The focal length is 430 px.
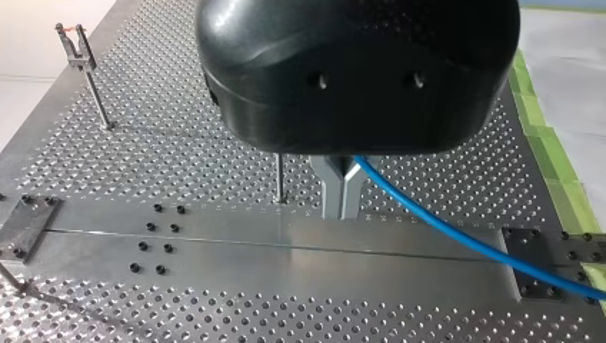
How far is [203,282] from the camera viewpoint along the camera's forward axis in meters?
0.51

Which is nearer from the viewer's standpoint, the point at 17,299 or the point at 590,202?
the point at 17,299

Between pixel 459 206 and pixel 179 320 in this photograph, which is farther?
pixel 459 206

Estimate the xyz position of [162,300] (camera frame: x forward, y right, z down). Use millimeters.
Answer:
(488, -162, 134)

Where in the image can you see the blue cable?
(456, 230)

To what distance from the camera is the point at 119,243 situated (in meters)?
0.54

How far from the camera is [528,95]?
2.562ft

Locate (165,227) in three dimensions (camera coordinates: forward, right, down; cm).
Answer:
(55.3, -18.0, 6.0)

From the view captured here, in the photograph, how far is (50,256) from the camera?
1.706ft

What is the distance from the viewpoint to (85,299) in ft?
1.59

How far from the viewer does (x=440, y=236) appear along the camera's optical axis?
0.56 metres

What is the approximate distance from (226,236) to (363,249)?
0.570ft

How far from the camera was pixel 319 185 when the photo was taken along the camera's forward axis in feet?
2.01

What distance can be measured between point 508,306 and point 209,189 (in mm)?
402

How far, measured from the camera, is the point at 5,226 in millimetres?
542

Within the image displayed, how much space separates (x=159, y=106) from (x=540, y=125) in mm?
634

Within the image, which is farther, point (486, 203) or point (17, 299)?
point (486, 203)

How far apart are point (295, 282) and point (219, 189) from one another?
6.93 inches
